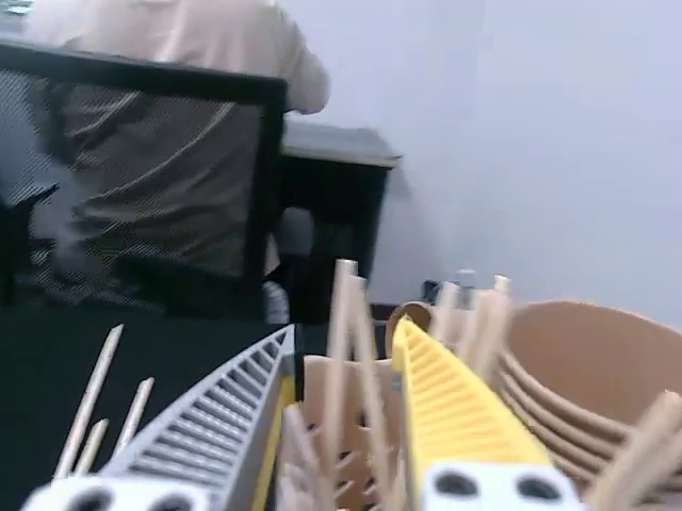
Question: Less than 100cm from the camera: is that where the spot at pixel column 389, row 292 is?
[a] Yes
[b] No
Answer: b

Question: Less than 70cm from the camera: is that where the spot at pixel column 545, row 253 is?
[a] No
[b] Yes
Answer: a

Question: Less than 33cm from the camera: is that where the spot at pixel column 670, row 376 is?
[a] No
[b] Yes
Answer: b

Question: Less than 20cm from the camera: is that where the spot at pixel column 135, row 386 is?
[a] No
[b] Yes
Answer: a

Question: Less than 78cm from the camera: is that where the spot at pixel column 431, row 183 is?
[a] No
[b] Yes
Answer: a

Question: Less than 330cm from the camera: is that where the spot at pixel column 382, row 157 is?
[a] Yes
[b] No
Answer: a

